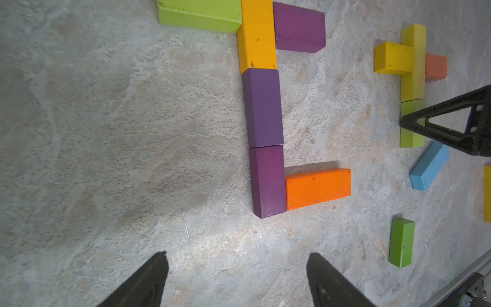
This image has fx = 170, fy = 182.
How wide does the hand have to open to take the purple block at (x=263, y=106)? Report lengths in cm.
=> 3.1 cm
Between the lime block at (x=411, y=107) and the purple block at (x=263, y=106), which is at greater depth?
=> the lime block
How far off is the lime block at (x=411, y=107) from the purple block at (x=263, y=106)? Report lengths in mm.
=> 231 mm
